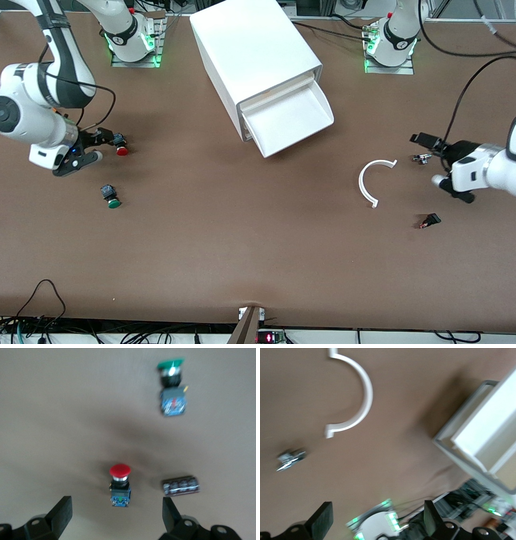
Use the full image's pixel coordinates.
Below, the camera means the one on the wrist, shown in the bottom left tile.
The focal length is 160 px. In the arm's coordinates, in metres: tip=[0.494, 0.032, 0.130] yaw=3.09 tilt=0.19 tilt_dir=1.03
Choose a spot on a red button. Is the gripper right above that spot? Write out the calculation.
Red button: at (120, 485)
Spot straight below the gripper: (128, 455)
Offset right in the picture ≈ -0.014 m
Offset up in the picture ≈ -0.047 m
Picture right, in the arm's axes = (cos(yaw), sin(yaw)) = (cos(3.09), sin(3.09)) = (-0.999, 0.052)
Picture up, in the arm's axes = (-sin(yaw), cos(yaw)) = (-0.052, -0.999)
Move = offset right × picture right + offset up × picture up = -0.014 × (-0.999, 0.052) + (-0.047) × (-0.052, -0.999) = (0.016, 0.046) m
Target = tip + move = (0.494, 0.032) + (0.016, 0.046) = (0.510, 0.078) m
Length of the move = √(0.016² + 0.046²) = 0.049 m
Lined up (within 0.02 m)? 0.049 ≥ 0.02, so no
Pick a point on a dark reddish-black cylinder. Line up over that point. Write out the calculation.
Dark reddish-black cylinder: at (180, 485)
Spot straight below the gripper: (128, 455)
Offset right in the picture ≈ 0.097 m
Offset up in the picture ≈ -0.048 m
Picture right, in the arm's axes = (cos(yaw), sin(yaw)) = (cos(3.09), sin(3.09)) = (-0.999, 0.052)
Picture up, in the arm's axes = (-sin(yaw), cos(yaw)) = (-0.052, -0.999)
Move = offset right × picture right + offset up × picture up = 0.097 × (-0.999, 0.052) + (-0.048) × (-0.052, -0.999) = (-0.094, 0.053) m
Target = tip + move = (0.494, 0.032) + (-0.094, 0.053) = (0.400, 0.085) m
Length of the move = √((-0.094)² + 0.053²) = 0.108 m
Lined up before the move (within 0.02 m)? 0.108 ≥ 0.02, so no
